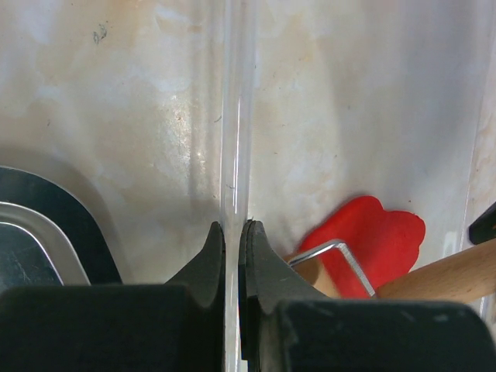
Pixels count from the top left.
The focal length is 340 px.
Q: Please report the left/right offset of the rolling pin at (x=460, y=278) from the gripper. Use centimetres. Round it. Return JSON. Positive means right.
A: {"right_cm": 11}
